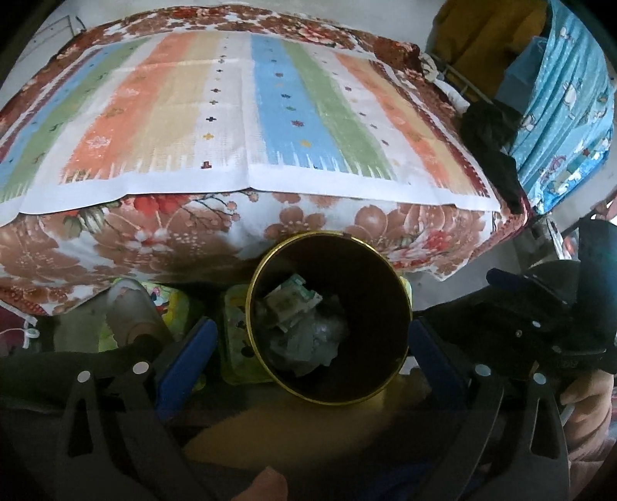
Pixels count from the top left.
- whats closer to the camera the spot at pixel (x=308, y=311) or the floral cover located at (x=154, y=247)
= floral cover located at (x=154, y=247)
- Depth of the spot at pixel (x=376, y=279) from the viewer (mm)? Digits only.
= 391
- So how far is the striped mat located at (x=239, y=116) from the spot at pixel (x=376, y=279) (mm)? Digits only.
= 355
- Depth ordering question: the striped mat located at (x=239, y=116) in front of the spot at pixel (x=402, y=206) relative to the camera? Return a boolean.
= true
